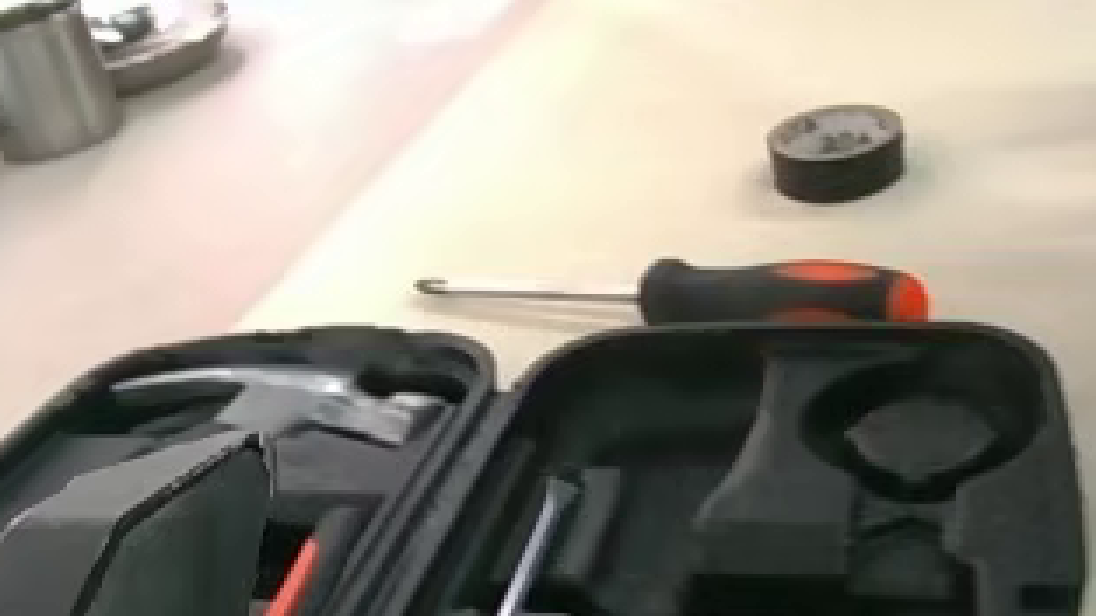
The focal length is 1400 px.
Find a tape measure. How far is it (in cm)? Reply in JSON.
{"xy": [842, 152], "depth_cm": 49.8}
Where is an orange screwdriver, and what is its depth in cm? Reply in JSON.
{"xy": [796, 292], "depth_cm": 39.9}
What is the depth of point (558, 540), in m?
0.319
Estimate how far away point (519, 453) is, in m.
0.345
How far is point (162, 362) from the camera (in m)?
0.410
